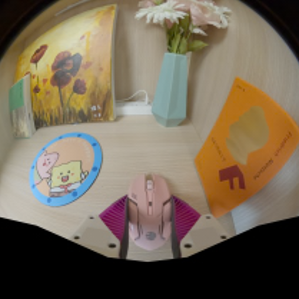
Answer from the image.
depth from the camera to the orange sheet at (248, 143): 117 millimetres.
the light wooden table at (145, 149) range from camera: 279 millimetres.
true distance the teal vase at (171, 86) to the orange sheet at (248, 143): 205 millimetres.
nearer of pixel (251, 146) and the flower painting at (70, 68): Pixel (251, 146).
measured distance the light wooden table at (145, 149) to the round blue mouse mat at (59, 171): 202 millimetres.
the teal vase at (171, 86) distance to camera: 253 millimetres.
